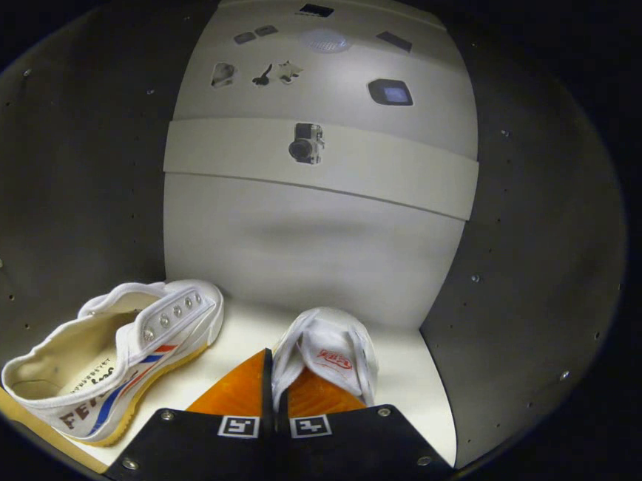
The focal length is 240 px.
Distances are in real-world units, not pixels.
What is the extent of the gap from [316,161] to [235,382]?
8.95 inches

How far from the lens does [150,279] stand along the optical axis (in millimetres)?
258

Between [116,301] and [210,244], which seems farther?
[210,244]

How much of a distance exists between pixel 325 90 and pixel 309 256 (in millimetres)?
215

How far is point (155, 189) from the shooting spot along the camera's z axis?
23.7cm

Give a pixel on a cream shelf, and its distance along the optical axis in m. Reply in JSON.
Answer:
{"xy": [234, 338], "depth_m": 0.211}

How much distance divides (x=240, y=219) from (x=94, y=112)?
20.9 cm

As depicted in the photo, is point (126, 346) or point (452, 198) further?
point (452, 198)

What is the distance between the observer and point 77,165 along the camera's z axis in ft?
0.370

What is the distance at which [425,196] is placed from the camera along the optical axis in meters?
0.239

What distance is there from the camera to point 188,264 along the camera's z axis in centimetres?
28.2

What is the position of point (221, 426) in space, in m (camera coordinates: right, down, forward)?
(-0.028, 0.070, 0.051)

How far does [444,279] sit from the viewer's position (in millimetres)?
260

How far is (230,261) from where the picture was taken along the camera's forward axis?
27.5 centimetres

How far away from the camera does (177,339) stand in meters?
0.135

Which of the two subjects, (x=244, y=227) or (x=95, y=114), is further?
(x=244, y=227)

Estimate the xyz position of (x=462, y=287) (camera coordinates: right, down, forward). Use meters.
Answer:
(0.148, 0.050, 0.213)

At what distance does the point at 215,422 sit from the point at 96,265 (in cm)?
21.7
